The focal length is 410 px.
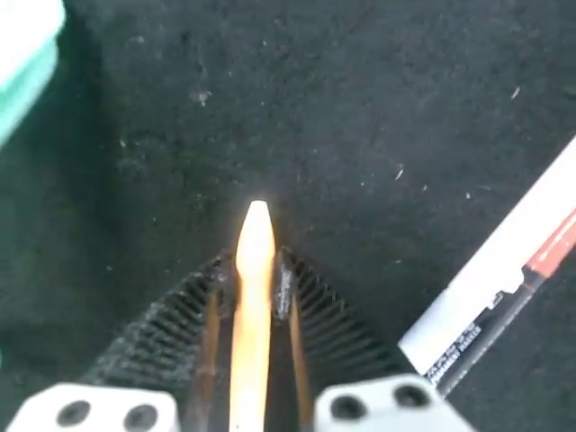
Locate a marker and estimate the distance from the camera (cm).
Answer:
[504,269], 13.5 cm

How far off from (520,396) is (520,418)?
0.010 m

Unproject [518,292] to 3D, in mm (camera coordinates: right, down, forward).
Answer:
(79, 28, 138)

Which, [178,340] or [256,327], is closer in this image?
[178,340]

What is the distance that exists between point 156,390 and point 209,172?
0.216 feet

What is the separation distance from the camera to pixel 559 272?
136 mm

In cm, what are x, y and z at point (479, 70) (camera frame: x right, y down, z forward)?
(5.6, -4.0, 11.7)

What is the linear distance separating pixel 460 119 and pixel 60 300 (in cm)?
14.1

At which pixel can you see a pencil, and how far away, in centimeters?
(250,342), 12.9 centimeters

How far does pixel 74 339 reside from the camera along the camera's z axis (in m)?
0.144

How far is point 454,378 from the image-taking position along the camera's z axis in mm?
148

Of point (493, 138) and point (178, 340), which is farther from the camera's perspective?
point (493, 138)

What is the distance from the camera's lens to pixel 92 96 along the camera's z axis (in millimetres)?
120

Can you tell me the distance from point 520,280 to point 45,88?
0.160 m

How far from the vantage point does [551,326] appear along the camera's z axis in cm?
14.3

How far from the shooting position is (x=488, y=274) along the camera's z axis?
13.6 centimetres

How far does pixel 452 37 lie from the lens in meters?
0.115

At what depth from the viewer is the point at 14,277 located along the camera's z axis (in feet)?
0.446
